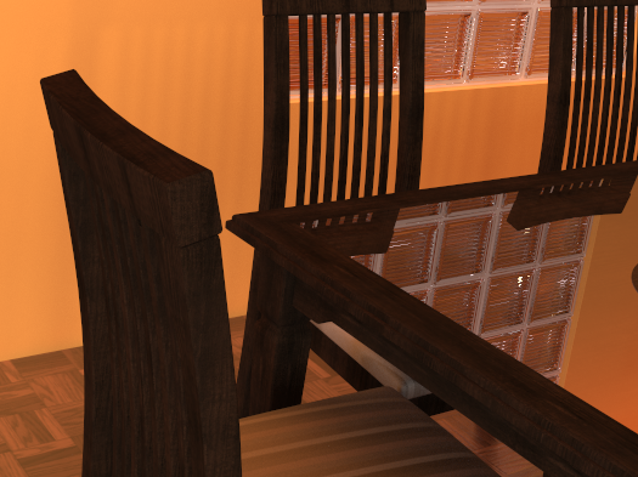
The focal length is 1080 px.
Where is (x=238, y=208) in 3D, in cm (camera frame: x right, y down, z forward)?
(-17, -6, 222)

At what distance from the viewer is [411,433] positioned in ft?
3.81

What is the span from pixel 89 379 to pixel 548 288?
0.49m

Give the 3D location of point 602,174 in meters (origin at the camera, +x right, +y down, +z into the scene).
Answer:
(0.40, -0.09, 1.57)

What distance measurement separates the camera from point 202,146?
2109mm

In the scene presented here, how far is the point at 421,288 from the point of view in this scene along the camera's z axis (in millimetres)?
1117

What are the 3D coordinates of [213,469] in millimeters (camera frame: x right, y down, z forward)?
(-76, 165, 772)

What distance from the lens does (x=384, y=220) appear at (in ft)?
4.25

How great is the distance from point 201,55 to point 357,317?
42.4 inches

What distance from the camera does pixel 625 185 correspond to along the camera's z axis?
1.54 metres

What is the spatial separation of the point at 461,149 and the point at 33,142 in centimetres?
106

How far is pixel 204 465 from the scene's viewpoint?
2.53 feet

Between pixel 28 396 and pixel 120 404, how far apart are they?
101cm

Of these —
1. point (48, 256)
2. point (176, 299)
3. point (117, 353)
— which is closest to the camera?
point (176, 299)

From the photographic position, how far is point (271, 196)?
156cm

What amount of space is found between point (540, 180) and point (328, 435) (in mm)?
559

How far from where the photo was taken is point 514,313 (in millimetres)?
1085

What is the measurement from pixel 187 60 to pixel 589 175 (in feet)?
2.67

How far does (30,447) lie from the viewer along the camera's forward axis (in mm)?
1766

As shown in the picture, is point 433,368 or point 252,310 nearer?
point 433,368

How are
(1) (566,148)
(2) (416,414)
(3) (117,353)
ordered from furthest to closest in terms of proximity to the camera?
(1) (566,148) > (2) (416,414) > (3) (117,353)

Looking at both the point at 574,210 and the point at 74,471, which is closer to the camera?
the point at 574,210

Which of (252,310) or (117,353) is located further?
(252,310)
